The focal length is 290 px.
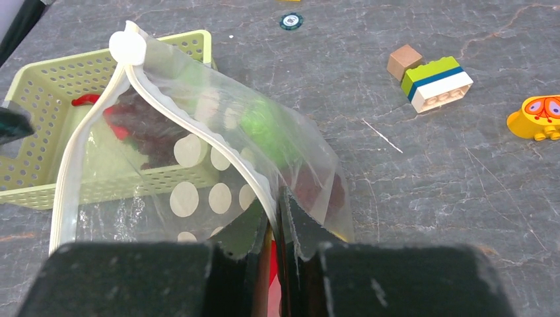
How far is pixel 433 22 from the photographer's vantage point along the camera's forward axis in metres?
0.44

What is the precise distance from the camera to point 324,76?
425 millimetres

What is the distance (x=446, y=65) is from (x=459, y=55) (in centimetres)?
6.8

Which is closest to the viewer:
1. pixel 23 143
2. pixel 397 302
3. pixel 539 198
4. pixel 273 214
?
pixel 397 302

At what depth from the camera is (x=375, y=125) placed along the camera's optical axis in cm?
37.7

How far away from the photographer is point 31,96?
0.41 metres

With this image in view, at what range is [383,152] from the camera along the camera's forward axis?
1.175 feet

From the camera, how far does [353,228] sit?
0.33 meters

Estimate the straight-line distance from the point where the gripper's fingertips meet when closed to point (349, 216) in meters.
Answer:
0.21

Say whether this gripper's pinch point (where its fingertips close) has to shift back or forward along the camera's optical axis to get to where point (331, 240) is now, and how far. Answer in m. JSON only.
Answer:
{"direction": "back", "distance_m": 0.068}

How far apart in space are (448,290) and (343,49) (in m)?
0.46

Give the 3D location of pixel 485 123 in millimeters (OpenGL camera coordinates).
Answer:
(258, 44, -353)

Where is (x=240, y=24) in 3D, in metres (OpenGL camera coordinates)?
(-0.067, 0.241, -0.505)

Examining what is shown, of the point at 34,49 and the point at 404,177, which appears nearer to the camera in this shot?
the point at 404,177

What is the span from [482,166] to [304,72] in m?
0.26

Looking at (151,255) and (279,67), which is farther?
(279,67)

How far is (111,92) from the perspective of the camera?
0.478ft

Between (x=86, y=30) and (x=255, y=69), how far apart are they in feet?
1.28

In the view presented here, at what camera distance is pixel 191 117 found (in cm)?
13.1

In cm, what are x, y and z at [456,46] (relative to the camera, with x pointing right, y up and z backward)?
(25.8, 16.4, -41.0)

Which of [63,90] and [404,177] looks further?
[63,90]

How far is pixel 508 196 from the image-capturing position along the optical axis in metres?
0.31

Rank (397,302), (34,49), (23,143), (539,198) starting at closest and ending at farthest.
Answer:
(397,302)
(539,198)
(23,143)
(34,49)

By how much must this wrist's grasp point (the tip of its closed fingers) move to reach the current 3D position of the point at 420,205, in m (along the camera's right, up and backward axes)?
(0.164, -0.036, -0.174)

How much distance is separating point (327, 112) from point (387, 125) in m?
0.08

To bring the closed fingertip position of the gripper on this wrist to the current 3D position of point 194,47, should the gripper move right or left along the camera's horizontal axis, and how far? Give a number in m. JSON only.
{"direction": "left", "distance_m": 0.119}

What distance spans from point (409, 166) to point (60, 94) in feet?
1.75
